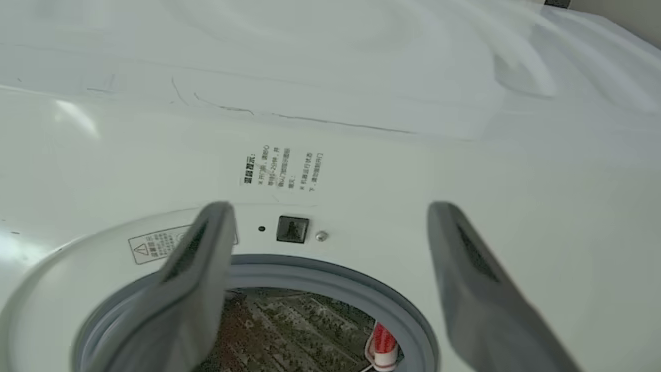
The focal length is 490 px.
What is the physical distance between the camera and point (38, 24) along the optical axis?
0.334m

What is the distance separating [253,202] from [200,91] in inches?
3.07

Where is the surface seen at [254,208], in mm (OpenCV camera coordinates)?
(-55, 16, 352)

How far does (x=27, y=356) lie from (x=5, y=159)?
225 mm

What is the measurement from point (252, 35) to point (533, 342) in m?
0.372

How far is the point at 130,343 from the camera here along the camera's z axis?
0.075 meters

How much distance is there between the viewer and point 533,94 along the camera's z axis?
413 mm

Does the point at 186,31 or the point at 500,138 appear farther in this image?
the point at 186,31

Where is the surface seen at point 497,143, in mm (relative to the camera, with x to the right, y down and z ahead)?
(107, -28, 319)

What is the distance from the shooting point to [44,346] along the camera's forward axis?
421 millimetres

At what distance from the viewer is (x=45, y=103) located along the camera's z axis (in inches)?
10.83

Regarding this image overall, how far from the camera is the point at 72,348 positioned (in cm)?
42.7

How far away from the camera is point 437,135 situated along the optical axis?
313mm

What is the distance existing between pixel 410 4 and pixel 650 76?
0.935 feet

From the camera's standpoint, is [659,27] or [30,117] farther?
[659,27]

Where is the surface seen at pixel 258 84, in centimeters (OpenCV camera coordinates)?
(-4.8, -6.7, 32.4)

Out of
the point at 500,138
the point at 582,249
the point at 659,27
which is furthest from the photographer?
the point at 659,27

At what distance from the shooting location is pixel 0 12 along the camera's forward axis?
0.338 metres

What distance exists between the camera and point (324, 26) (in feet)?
1.532

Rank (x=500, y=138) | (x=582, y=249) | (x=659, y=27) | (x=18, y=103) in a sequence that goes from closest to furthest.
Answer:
1. (x=18, y=103)
2. (x=500, y=138)
3. (x=582, y=249)
4. (x=659, y=27)

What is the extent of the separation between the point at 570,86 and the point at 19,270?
0.480m

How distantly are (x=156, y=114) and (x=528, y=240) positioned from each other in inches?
10.68

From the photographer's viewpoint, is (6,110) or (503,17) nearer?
(6,110)
